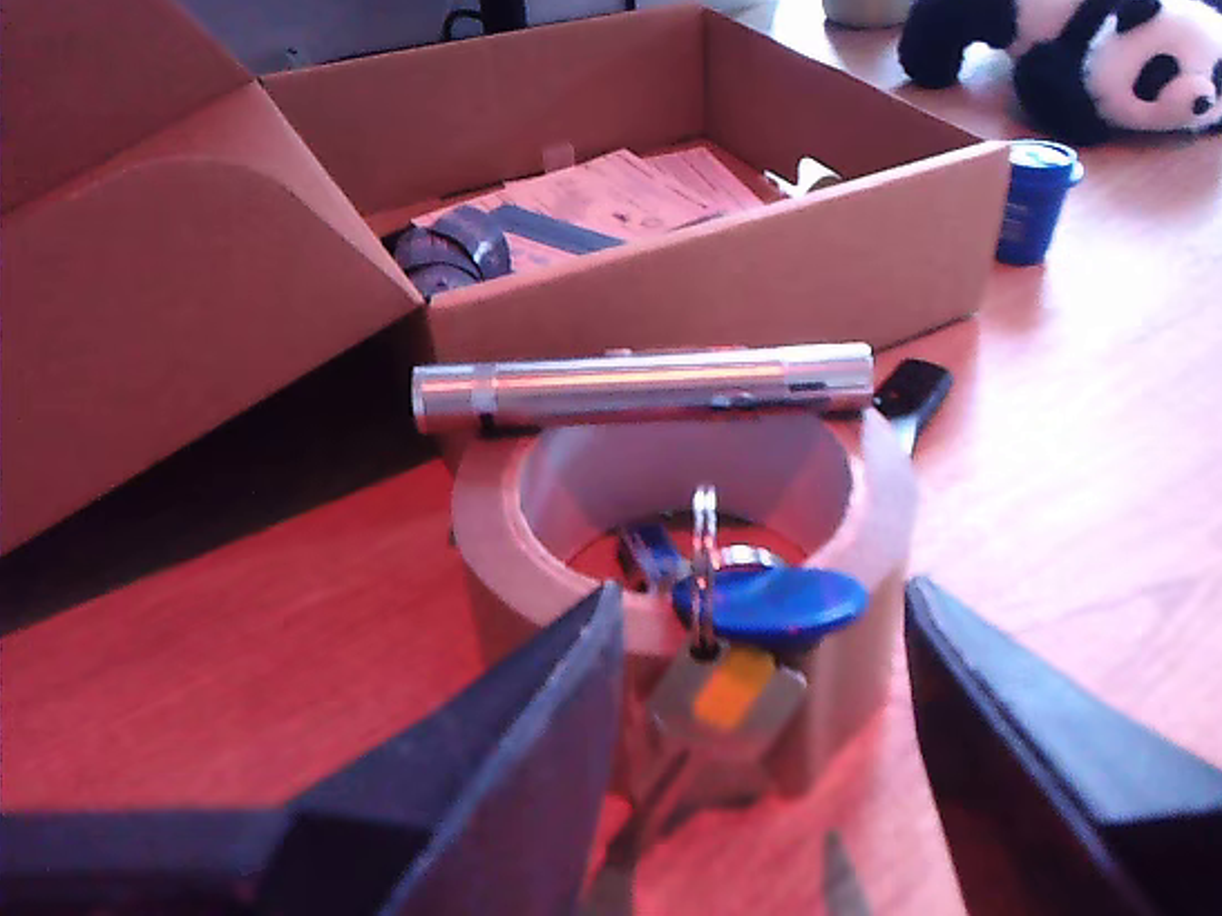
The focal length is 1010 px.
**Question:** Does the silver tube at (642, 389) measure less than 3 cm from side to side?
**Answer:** yes

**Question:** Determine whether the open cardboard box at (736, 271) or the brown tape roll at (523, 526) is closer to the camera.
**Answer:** the brown tape roll

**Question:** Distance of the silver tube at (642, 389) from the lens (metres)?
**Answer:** The silver tube at (642, 389) sits about 0.237 m away.

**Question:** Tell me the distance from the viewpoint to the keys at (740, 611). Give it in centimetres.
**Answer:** I'd say 18.5 cm.

